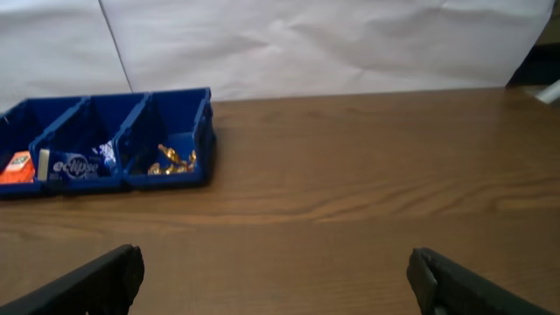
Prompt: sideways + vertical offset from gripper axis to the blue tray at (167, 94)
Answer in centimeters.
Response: To center the blue tray at (167, 94) on the tool axis, the gripper moves 18.5 cm left and 5.2 cm down.

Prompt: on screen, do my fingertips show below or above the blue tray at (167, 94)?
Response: In the picture, the fingertips are below the blue tray at (167, 94).

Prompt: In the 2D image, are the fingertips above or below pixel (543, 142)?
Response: The fingertips appear below pixel (543, 142) in the 2D image.

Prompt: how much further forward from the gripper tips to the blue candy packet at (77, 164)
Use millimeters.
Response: Estimated 247 mm.

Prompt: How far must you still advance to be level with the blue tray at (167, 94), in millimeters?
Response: Estimated 377 mm.

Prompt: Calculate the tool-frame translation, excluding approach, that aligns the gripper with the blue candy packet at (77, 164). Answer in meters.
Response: The gripper should go 0.268 m left and 0.108 m down.

